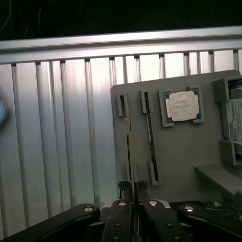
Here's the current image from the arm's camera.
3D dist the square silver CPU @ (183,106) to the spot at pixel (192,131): 5 centimetres.
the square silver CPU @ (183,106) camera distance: 31 centimetres.
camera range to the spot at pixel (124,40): 33 centimetres.
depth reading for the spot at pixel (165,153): 33 centimetres.
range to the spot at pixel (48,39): 33 centimetres.
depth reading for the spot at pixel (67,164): 34 centimetres.
